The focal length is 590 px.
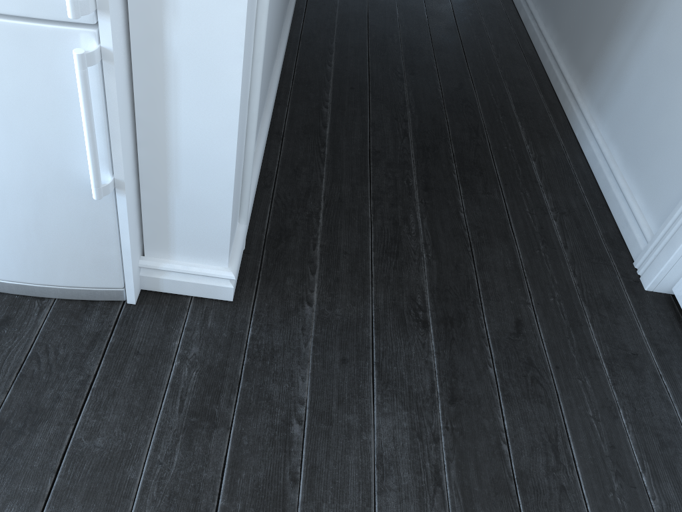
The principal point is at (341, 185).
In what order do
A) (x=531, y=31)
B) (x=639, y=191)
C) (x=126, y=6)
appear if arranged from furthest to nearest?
(x=531, y=31), (x=639, y=191), (x=126, y=6)

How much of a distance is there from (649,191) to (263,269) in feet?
4.56

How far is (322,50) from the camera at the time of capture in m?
2.84

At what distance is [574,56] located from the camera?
2831 mm

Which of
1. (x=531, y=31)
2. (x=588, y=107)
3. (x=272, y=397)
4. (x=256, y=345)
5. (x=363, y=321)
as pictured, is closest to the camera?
(x=272, y=397)

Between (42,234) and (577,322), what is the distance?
5.05 ft

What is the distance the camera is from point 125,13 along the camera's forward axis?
3.72ft

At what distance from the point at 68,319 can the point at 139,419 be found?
1.14ft

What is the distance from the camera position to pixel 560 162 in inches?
97.3

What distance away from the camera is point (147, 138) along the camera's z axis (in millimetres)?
1314

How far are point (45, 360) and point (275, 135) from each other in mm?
1142

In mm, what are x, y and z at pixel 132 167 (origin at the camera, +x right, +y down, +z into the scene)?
(-481, -42, 1356)

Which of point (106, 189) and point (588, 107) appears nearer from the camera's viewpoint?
point (106, 189)

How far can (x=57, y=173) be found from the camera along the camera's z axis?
128 centimetres

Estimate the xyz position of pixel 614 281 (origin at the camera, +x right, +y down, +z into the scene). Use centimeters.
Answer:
(93, 32, 199)

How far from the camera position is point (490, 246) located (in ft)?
6.59

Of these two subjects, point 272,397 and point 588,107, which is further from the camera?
point 588,107

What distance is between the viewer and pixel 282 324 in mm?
1629

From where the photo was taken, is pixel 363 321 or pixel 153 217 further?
pixel 363 321

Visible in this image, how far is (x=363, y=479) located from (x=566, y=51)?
2.34 meters

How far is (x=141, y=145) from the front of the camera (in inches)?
52.2

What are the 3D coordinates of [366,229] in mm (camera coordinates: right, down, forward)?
(86, 144, 1969)

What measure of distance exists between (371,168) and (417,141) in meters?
0.29
